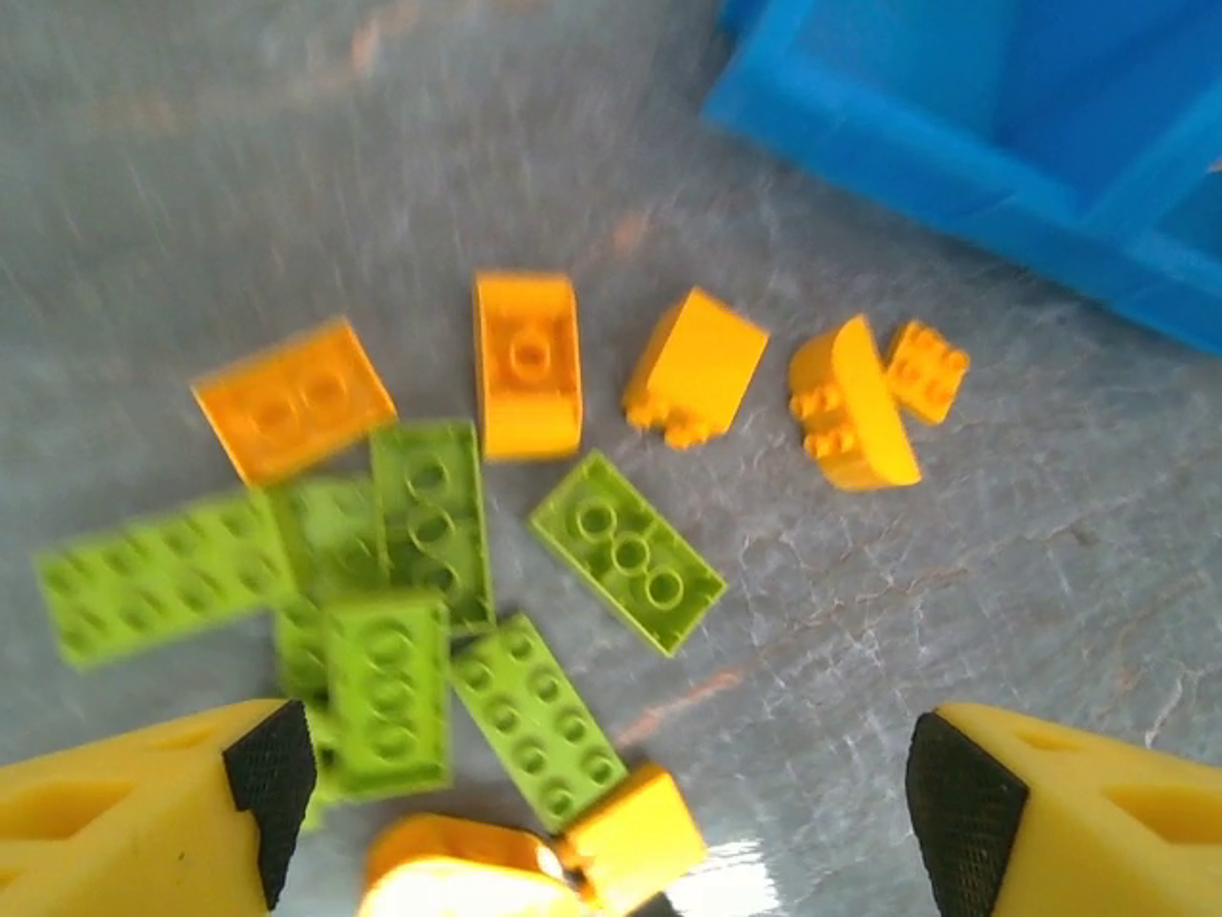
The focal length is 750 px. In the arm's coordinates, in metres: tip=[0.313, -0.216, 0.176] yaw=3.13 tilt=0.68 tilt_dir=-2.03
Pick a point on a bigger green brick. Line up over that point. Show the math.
Bigger green brick: at (146, 583)
Spot straight below the gripper: (453, 641)
Offset right in the image ≈ -0.085 m
Offset up in the image ≈ 0.019 m
Image right, in the arm's axes = (cos(yaw), sin(yaw)) = (cos(3.13), sin(3.13)) = (-1.000, 0.012)
Image up, in the arm's axes = (-sin(yaw), cos(yaw)) = (-0.012, -1.000)
Move = offset right · image right + offset up · image up = -0.085 · (-1.000, 0.012) + 0.019 · (-0.012, -1.000) = (0.085, -0.020) m
Target = tip + move = (0.313, -0.216) + (0.085, -0.020) = (0.398, -0.236) m
Length of the move = √(0.085² + (-0.020)²) = 0.087 m
Lined up already (within 0.02 m)? 0.087 ≥ 0.02, so no
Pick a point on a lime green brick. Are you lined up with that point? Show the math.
Lime green brick: at (388, 639)
Spot straight below the gripper: (453, 641)
Offset right in the image ≈ -0.021 m
Offset up in the image ≈ 0.003 m
Image right, in the arm's axes = (cos(yaw), sin(yaw)) = (cos(3.13), sin(3.13)) = (-1.000, 0.012)
Image up, in the arm's axes = (-sin(yaw), cos(yaw)) = (-0.012, -1.000)
Move = offset right · image right + offset up · image up = -0.021 · (-1.000, 0.012) + 0.003 · (-0.012, -1.000) = (0.021, -0.003) m
Target = tip + move = (0.313, -0.216) + (0.021, -0.003) = (0.334, -0.219) m
Length of the move = √(0.021² + (-0.003)²) = 0.021 m
Lined up (within 0.02 m)? 0.021 ≥ 0.02, so no
